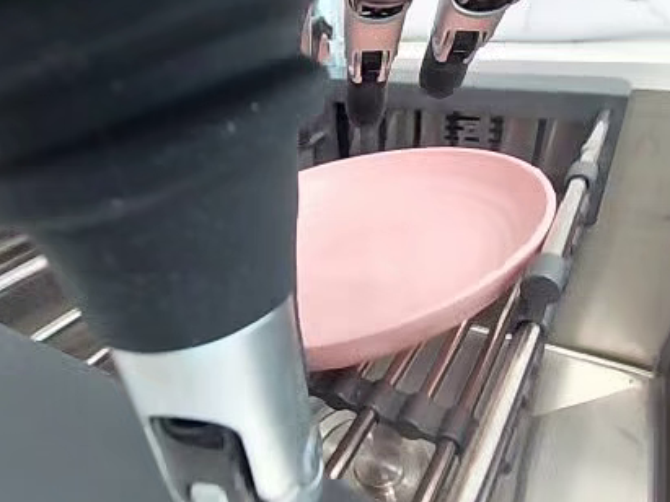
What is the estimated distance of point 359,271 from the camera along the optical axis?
10.88 inches

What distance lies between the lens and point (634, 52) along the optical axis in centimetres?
41.1

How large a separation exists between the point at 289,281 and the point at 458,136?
12.95 inches

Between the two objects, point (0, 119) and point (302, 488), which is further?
point (302, 488)

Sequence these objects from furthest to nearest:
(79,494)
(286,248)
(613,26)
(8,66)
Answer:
(613,26), (79,494), (286,248), (8,66)

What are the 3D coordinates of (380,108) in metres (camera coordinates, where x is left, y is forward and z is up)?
(-0.021, 0.241, 0.068)

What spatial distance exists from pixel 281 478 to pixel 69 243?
0.150 feet

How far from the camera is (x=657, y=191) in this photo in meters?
0.347

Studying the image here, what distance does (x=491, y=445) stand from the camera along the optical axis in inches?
5.29

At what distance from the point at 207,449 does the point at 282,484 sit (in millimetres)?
14

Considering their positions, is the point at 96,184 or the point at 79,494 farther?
the point at 79,494

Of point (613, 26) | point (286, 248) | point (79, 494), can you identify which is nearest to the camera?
point (286, 248)

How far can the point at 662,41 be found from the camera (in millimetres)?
402

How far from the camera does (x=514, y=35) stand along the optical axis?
1.444 ft

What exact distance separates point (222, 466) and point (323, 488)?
2.7 cm

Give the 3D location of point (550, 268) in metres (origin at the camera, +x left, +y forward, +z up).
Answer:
(-0.071, 0.172, -0.006)

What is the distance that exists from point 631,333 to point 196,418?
41.3 cm

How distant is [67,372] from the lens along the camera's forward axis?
0.117 m

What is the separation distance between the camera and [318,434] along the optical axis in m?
0.083

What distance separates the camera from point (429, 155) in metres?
0.328

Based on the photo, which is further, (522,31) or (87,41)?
(522,31)

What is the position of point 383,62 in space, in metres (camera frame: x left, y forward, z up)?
(-0.019, 0.200, 0.074)
